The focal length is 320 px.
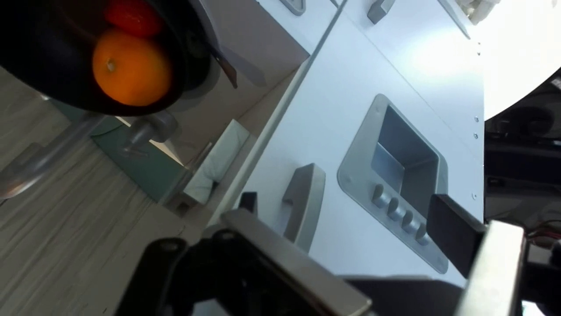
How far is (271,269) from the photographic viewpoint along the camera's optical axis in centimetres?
8.7

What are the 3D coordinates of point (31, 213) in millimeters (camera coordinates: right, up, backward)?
(-1013, -218, -1305)

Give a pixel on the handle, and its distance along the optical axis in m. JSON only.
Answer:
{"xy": [307, 202], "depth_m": 0.176}

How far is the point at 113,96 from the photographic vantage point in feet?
1.016

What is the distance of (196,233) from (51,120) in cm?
152.0

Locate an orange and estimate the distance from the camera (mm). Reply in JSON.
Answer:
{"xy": [131, 68], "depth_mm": 292}

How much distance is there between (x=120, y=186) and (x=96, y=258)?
0.346 m

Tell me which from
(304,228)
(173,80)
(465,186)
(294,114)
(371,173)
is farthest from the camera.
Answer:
(465,186)

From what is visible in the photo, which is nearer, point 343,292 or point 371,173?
point 343,292

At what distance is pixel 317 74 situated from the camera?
26.2 cm

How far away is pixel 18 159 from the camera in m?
0.350

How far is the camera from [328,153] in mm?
238

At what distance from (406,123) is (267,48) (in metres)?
0.153

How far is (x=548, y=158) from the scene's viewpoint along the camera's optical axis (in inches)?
53.45

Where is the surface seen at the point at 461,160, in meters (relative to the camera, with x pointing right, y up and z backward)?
(0.203, -0.001, -0.363)

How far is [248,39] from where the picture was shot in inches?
10.60

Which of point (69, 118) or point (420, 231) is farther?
point (69, 118)

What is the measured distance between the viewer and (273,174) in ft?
0.671

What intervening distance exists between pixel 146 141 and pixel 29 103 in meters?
1.277
